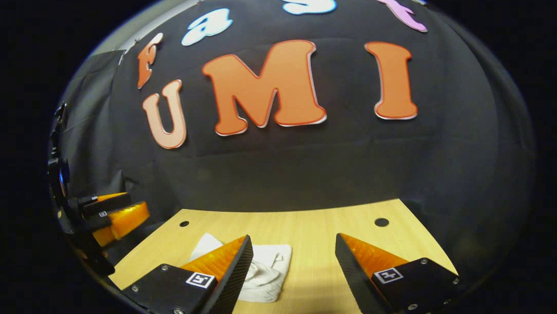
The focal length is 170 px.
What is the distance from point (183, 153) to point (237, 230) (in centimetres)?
40.7

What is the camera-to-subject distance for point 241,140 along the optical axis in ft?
1.725

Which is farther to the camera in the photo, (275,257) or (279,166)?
(279,166)

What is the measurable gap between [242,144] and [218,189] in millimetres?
258

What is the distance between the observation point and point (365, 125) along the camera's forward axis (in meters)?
0.438

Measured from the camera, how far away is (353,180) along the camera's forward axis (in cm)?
51.6

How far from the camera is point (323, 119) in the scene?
45.5 cm

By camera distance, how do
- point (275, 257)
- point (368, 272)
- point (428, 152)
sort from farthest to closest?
point (428, 152), point (275, 257), point (368, 272)

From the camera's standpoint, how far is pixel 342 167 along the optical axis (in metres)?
0.505

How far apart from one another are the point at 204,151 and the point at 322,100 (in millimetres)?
450

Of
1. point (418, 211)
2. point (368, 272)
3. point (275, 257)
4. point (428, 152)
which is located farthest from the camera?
point (418, 211)

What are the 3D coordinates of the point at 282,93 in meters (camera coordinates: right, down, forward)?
(0.009, -0.206, 0.442)

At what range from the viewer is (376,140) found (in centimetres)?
44.8

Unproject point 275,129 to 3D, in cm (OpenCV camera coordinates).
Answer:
(-1.1, -9.4, 49.3)

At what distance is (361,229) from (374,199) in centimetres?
17.2

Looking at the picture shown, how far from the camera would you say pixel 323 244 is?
40.6 centimetres

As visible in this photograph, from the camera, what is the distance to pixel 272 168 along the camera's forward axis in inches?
21.66

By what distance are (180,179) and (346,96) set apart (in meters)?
0.756

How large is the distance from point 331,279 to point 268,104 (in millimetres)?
550

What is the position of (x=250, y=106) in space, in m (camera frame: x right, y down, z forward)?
(-0.086, -0.171, 0.473)

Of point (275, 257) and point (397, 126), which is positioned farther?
point (397, 126)

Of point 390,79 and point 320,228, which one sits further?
point 320,228

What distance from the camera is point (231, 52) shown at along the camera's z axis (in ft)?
1.342
